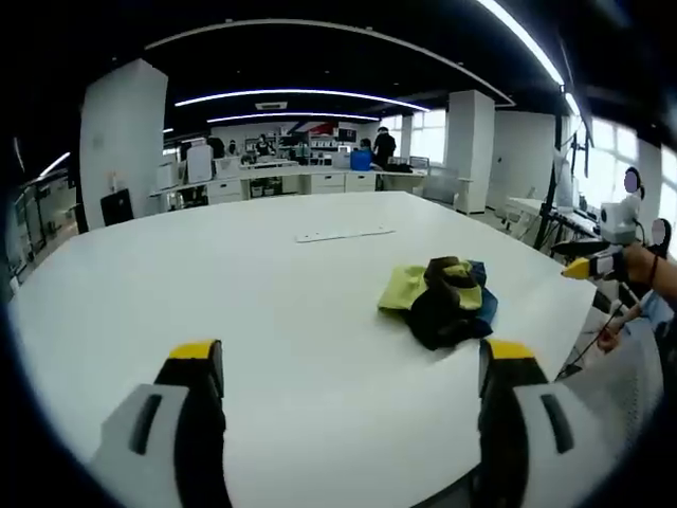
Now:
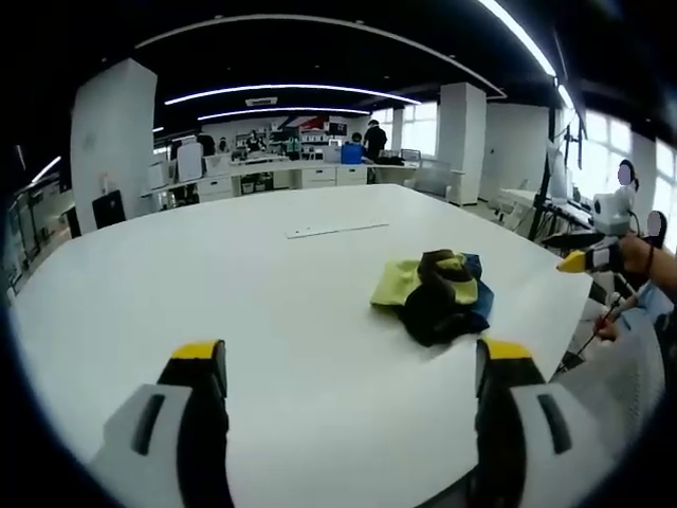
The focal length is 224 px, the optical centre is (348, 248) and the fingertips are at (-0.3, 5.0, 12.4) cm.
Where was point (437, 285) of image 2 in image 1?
[443, 291]
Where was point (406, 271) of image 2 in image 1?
[413, 276]
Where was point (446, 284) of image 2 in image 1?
[452, 290]
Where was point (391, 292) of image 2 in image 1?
[398, 297]
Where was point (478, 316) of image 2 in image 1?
[482, 322]
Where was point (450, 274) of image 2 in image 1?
[455, 281]
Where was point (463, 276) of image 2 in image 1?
[469, 283]
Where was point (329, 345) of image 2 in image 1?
[336, 347]
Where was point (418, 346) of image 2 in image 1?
[424, 350]
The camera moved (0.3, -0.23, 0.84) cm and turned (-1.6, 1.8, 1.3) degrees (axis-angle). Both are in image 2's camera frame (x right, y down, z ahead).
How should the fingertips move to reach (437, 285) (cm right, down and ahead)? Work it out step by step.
In image 1: (443, 291)
Lens distortion: small
With the camera's turn undone = (443, 291) rotated by (1.6, -1.8, -1.3) degrees = (435, 282)
Disparity in y = 282 - 285 = -3 px, too small to triangulate
Depth ≈ 27.3 cm
Right of the camera ≈ 11.6 cm
Down from the camera ≈ 4.8 cm
From the fingertips = (right, down, depth) - fingertips = (11.6, 4.8, 27.3) - (-0.3, 5.0, 12.4) = (11.9, -0.2, 14.9) cm
Between the fingers? no
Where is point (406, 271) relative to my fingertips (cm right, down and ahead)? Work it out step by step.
In image 1: (413, 276)
Lens distortion: small
With the camera's turn undone = (413, 276) rotated by (1.6, -1.8, -1.3) degrees = (406, 268)
Disparity in y = 268 - 271 = -3 px, too small to triangulate
Depth ≈ 32.7 cm
Right of the camera ≈ 8.7 cm
Down from the camera ≈ 3.4 cm
From the fingertips = (right, down, depth) - fingertips = (8.7, 3.4, 32.7) - (-0.3, 5.0, 12.4) = (9.0, -1.6, 20.3) cm
Between the fingers? no
